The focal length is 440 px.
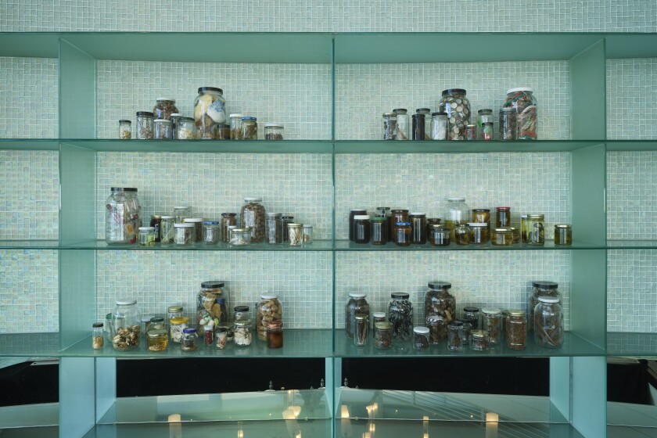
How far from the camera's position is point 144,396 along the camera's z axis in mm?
2014

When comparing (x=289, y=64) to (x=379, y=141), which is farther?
(x=289, y=64)

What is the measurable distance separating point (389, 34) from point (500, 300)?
1280mm

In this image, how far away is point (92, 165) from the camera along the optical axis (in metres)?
1.98

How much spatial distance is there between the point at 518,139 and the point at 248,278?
132 cm

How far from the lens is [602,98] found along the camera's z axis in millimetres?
1737

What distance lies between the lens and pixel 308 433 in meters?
1.90

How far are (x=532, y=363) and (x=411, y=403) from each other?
0.59m

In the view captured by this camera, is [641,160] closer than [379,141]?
No

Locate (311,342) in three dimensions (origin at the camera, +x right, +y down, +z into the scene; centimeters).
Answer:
(-7, 54, 189)

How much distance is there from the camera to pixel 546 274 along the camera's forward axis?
2.04 meters

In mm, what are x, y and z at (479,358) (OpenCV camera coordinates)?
(695, 645, 2018)

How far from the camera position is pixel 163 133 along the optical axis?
179 centimetres

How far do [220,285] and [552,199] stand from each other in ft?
5.16

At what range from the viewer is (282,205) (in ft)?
6.66

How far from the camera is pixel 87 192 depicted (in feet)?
6.35

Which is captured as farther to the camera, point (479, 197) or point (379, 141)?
point (479, 197)

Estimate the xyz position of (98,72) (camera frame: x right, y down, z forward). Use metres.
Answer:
(-1.06, -0.68, 2.01)

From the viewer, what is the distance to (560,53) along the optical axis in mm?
1930

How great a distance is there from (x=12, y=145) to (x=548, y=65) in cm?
241

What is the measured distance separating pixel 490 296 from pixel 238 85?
1.52m
